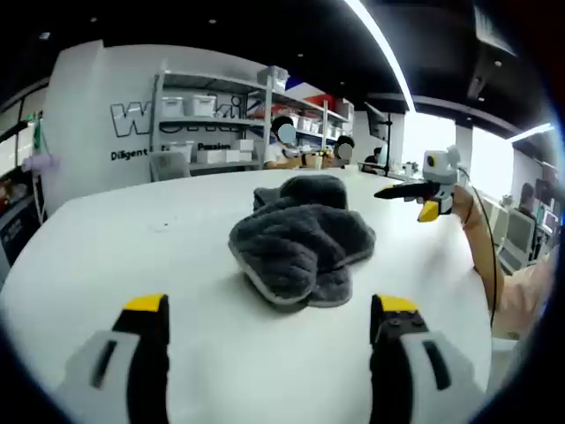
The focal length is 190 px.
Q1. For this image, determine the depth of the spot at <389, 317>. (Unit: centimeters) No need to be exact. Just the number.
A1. 7

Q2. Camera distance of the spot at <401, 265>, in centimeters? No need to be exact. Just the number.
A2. 26

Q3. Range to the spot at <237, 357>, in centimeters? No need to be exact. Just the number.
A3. 12

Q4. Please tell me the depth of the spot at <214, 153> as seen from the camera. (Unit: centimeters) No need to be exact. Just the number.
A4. 211

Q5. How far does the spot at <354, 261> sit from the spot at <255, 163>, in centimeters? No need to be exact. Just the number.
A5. 236

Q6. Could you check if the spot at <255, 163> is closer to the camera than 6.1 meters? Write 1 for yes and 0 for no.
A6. 1

